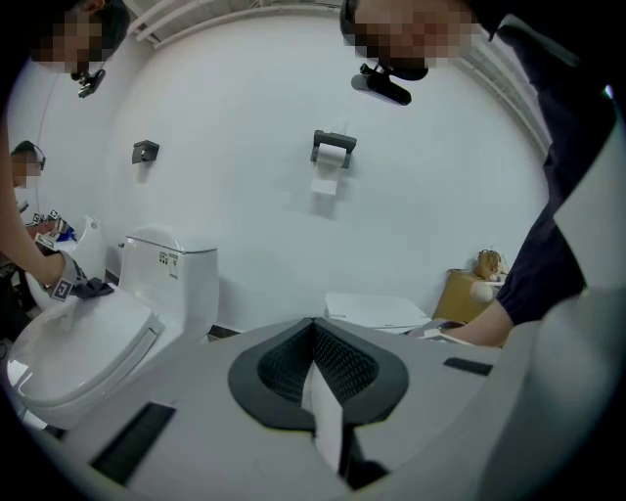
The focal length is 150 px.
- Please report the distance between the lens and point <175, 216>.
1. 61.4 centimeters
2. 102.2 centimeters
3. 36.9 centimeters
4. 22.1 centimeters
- 1.
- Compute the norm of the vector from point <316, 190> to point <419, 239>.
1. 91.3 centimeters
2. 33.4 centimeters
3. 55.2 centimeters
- 3.
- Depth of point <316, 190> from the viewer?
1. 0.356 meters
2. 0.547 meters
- 2.
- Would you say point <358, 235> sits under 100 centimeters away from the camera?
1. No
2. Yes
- 2.
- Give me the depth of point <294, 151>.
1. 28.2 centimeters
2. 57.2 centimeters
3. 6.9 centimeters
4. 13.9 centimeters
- 2.
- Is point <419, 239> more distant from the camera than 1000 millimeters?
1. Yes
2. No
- 2.
